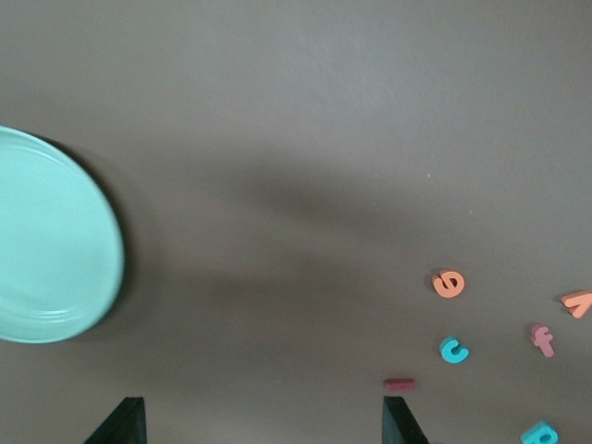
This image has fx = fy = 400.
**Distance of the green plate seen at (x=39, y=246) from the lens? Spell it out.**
three hundred sixty-eight millimetres

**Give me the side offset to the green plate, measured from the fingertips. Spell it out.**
two hundred twenty-one millimetres left

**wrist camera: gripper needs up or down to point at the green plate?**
up

